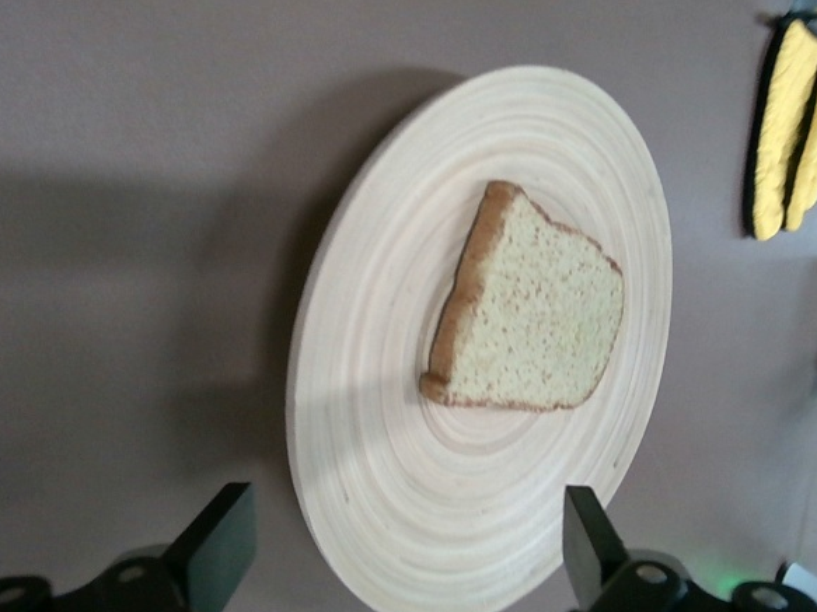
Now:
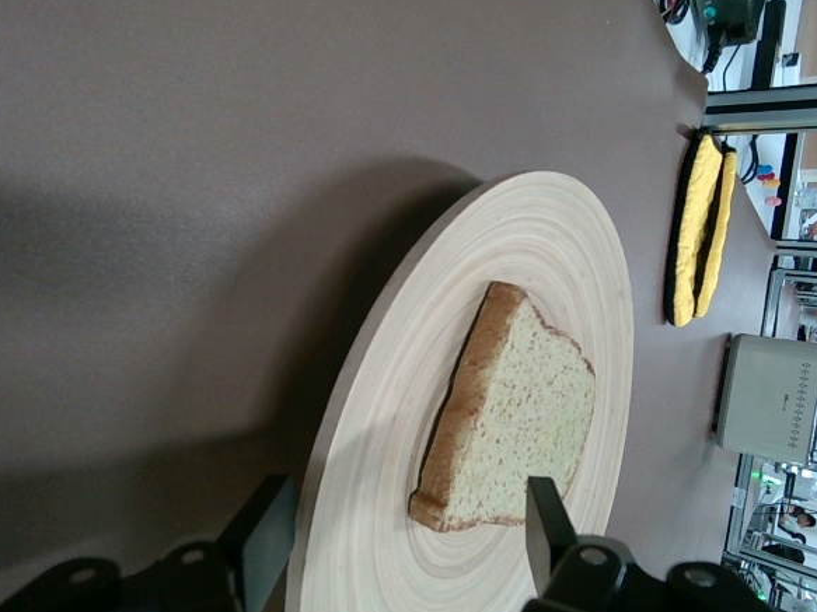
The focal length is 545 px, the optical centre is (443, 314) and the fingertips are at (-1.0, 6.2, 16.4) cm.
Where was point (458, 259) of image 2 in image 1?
[441, 157]
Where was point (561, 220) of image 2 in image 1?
[564, 117]
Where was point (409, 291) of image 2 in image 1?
[380, 184]
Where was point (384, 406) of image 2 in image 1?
[377, 291]
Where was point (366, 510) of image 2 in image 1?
[370, 380]
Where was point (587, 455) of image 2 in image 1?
[624, 356]
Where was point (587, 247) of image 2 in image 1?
[602, 143]
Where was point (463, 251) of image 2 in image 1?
[444, 148]
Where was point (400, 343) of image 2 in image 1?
[379, 231]
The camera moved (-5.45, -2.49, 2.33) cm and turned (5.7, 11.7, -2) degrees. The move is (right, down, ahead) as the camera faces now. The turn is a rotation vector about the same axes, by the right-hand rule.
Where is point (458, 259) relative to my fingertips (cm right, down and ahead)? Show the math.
Match in image 1: (441, 157)
Lens distortion: small
Corrected for the turn = (441, 157) rotated by (-5.7, -11.7, 2) degrees = (334, 210)
Shift in x = 334 - 458 = -124 px
Pixels from centre = 334 - 443 = -109 px
Depth = (focal length * move right - pixels from centre * move ahead) / shift = (545 * (-5.45) - (-109) * 2.33) / (-124) = (-2970.25 - (-253.97)) / (-124) = -2716.28 / (-124) = 21.9 cm
Right of the camera = (x - centre x) * depth / focal length = (458 - 443) * 21.9 / 545 = 0.6 cm
Down from the camera = (y - centre y) * depth / focal length = (259 - 314) * 21.9 / 545 = -2.2 cm
From the fingertips = (right, down, depth) - fingertips = (0.6, -2.2, 21.9) - (-1.0, 6.2, 16.4) = (1.6, -8.4, 5.5) cm
Would closing now pinch that exact spot? no
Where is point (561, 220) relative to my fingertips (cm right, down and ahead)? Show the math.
Match in image 1: (564, 117)
Lens distortion: small
Corrected for the turn = (564, 117) rotated by (-5.7, -11.7, 2) degrees = (454, 183)
Shift in x = 454 - 561 = -107 px
Pixels from centre = 454 - 443 = 11 px
Depth = (focal length * move right - pixels from centre * move ahead) / shift = (545 * (-5.45) - 11 * 2.33) / (-107) = (-2970.25 - 25.63) / (-107) = -2995.88 / (-107) = 28.0 cm
Right of the camera = (x - centre x) * depth / focal length = (561 - 443) * 28.0 / 545 = 6.1 cm
Down from the camera = (y - centre y) * depth / focal length = (220 - 314) * 28.0 / 545 = -4.8 cm
From the fingertips = (right, down, depth) - fingertips = (6.1, -4.8, 28.0) - (-1.0, 6.2, 16.4) = (7.1, -11.0, 11.6) cm
Would closing now pinch that exact spot? no
